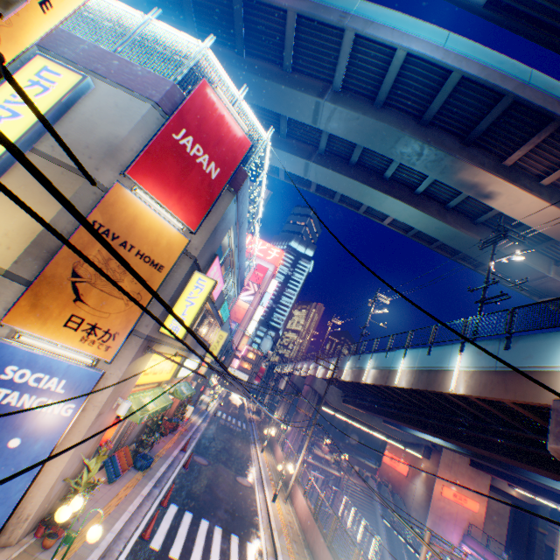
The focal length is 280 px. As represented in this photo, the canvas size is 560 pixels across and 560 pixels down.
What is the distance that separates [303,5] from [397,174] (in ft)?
41.6

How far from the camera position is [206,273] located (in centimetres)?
1155

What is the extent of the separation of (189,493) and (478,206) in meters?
27.0

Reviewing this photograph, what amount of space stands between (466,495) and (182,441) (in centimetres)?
3395

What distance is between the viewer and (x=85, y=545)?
7.99 m

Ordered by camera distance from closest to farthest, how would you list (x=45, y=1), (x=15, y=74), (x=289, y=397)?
(x=45, y=1) < (x=15, y=74) < (x=289, y=397)

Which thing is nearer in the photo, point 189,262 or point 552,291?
point 189,262

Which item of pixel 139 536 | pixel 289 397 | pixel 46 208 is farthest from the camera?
pixel 289 397

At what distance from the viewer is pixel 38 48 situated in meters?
8.40

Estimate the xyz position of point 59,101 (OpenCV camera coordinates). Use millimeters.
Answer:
(-5962, -4824, 7586)

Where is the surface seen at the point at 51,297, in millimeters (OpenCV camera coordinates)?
(-5625, 419, 6883)

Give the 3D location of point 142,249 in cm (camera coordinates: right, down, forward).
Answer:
(-410, -90, 832)

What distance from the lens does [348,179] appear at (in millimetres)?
23094

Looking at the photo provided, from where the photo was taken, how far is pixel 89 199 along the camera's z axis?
7430mm

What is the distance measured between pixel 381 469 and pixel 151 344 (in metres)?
46.7

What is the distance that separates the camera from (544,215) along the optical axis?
18.4 meters

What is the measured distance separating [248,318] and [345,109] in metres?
46.1

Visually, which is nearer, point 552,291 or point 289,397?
point 552,291

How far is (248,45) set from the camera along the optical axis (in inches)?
736

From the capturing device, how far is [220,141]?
983 cm

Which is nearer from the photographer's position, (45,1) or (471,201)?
(45,1)

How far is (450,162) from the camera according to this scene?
18031 millimetres

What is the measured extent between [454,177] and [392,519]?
28090 millimetres
